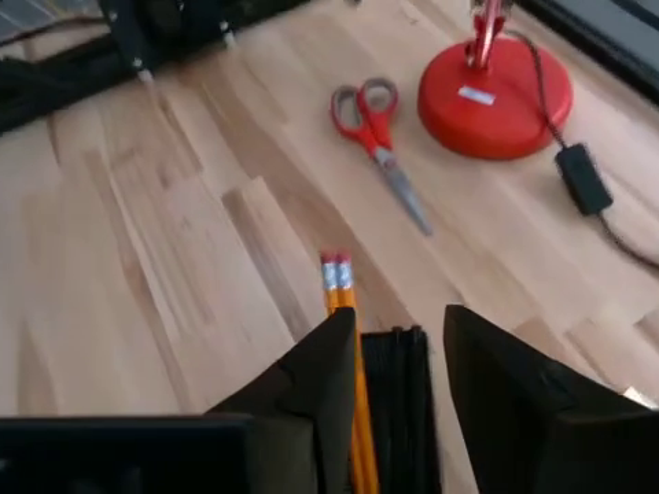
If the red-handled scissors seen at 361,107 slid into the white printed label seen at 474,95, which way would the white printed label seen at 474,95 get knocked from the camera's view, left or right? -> right
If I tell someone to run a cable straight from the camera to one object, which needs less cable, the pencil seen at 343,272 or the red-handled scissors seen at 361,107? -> the pencil
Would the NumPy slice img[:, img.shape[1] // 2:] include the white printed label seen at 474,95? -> yes
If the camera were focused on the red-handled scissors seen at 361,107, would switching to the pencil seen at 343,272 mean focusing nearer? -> yes
